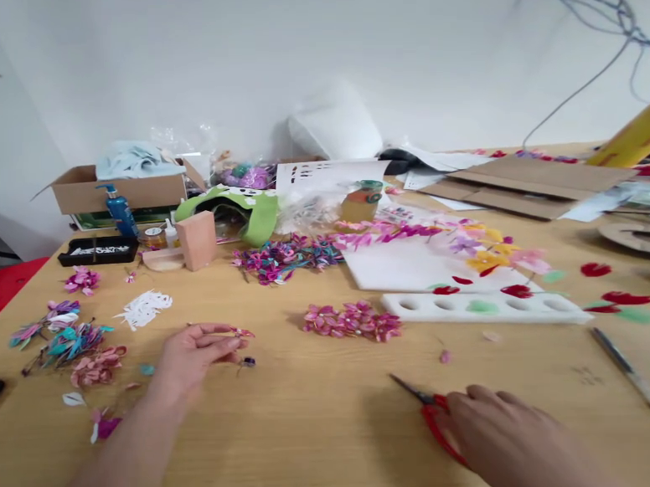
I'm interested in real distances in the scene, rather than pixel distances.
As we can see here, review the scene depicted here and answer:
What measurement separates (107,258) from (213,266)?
0.800ft

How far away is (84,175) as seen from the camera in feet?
1.808

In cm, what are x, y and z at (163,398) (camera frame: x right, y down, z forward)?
(-14.7, 20.3, 22.0)

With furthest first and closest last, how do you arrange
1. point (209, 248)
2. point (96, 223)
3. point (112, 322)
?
point (96, 223), point (209, 248), point (112, 322)

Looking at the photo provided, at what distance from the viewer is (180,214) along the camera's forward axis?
50.4 centimetres

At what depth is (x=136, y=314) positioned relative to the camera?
1.199 feet

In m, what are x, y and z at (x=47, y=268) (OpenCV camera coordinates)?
(-0.588, 0.079, 0.402)

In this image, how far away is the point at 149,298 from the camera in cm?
39.9

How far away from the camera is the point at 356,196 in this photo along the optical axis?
2.221 ft

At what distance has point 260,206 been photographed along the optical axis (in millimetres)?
585

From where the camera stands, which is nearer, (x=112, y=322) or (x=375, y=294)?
(x=112, y=322)

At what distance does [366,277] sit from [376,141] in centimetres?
91.4

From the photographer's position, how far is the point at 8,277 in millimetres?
627

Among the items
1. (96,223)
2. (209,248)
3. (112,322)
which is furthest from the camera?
(96,223)

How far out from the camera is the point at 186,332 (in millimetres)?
289

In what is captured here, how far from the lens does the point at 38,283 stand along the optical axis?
1.195 feet

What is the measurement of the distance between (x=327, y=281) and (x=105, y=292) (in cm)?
42.8

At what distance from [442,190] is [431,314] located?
0.668 metres

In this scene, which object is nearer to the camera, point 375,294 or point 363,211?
point 375,294

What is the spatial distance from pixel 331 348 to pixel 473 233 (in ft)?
1.473

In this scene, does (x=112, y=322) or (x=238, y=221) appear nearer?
(x=112, y=322)

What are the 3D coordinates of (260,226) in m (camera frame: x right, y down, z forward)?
(-0.125, -0.046, 0.545)

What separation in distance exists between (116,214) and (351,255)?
54.0 cm
